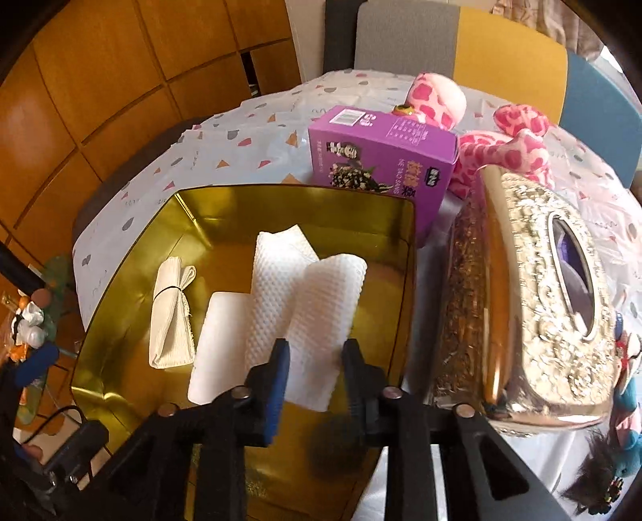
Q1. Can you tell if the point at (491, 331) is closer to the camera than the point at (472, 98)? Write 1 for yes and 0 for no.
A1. 1

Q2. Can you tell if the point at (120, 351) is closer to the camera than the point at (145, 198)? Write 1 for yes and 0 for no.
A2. 1

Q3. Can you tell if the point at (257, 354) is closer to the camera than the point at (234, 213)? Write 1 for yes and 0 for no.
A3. 1

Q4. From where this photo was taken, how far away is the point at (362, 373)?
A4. Approx. 9.0 centimeters.

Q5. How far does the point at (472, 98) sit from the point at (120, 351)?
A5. Approx. 78.5 centimeters.

